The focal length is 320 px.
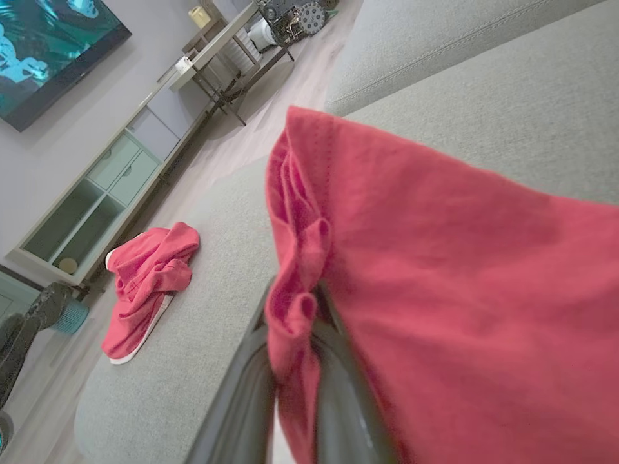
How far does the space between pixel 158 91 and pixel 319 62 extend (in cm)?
119.2

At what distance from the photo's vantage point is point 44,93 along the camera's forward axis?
6.606 ft

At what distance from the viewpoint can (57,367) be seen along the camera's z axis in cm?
164.8

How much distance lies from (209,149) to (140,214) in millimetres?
734

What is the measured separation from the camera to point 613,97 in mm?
194

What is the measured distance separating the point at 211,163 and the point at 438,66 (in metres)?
1.824

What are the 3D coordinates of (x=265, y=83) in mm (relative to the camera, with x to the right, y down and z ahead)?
(-350, -1167, 2593)

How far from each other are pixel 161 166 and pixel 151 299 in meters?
2.163

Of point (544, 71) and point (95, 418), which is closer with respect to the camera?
point (544, 71)

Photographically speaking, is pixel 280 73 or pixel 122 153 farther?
pixel 280 73

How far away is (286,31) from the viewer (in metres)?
2.757

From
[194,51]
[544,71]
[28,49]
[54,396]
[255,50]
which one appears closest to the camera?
[544,71]

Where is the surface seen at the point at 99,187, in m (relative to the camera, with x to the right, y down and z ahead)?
(-1.302, -0.279, 1.930)

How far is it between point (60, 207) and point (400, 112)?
229.5cm

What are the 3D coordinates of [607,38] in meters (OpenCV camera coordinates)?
(0.211, -0.137, 0.234)

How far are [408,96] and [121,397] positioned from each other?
466 millimetres

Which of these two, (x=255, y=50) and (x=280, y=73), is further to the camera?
(x=255, y=50)

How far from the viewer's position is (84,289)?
1969mm

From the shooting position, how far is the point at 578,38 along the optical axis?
25.4 cm

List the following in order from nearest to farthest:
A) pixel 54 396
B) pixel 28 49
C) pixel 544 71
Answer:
1. pixel 544 71
2. pixel 54 396
3. pixel 28 49

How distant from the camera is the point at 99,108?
2320mm

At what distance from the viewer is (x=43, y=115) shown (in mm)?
2042

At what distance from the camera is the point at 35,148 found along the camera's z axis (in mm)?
1977
